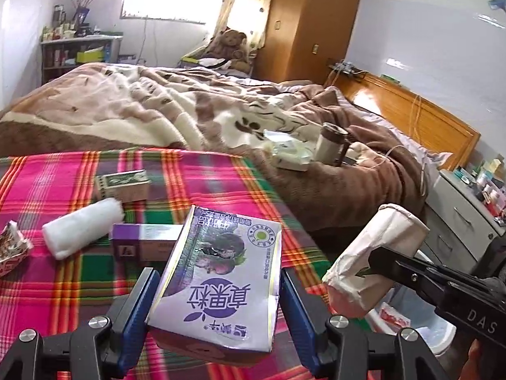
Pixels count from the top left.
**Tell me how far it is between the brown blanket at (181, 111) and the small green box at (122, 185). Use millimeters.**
512 mm

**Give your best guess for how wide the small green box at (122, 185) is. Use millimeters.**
41 mm

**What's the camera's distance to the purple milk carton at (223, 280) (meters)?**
0.103 m

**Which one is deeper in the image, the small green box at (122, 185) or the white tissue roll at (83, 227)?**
the small green box

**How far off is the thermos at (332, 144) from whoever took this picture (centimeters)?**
72.0 cm

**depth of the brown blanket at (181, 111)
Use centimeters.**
74.2 cm

